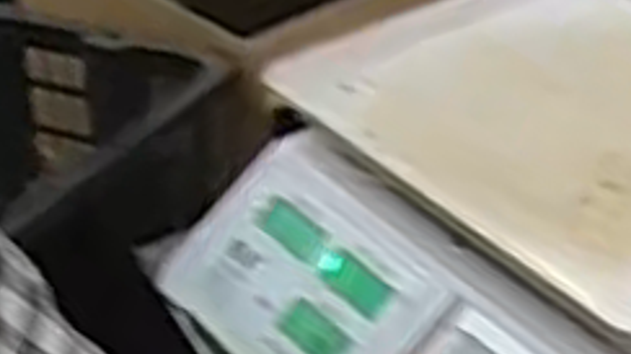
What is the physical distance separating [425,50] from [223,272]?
16.7 cm

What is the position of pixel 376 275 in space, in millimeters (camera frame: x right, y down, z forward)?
(31, 50, 839)

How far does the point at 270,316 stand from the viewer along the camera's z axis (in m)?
0.88

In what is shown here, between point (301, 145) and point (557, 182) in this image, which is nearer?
point (557, 182)

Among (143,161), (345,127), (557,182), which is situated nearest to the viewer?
(557,182)

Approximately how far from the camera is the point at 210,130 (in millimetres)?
1113

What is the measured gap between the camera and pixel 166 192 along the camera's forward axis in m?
1.08

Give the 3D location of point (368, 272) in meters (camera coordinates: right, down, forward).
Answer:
(0.027, 0.049, 0.846)

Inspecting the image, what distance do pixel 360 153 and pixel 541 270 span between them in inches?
5.81

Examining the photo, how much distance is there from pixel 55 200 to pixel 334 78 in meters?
0.18

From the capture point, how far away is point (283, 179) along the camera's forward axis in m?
0.92

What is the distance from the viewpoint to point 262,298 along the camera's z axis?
891mm

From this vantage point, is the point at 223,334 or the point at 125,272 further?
the point at 125,272

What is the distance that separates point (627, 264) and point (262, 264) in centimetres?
23.1

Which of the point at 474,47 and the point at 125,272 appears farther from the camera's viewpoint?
the point at 125,272

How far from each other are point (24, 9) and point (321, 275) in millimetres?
621

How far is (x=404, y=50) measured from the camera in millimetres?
934

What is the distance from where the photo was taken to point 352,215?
87.2 centimetres

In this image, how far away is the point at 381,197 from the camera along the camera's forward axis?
86.3 cm

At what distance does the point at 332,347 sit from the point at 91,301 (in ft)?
0.84

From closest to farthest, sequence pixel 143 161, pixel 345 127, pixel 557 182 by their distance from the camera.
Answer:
pixel 557 182 < pixel 345 127 < pixel 143 161

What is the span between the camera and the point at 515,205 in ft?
2.64

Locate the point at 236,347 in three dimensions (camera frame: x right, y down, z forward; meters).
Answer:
(-0.043, 0.093, 0.894)
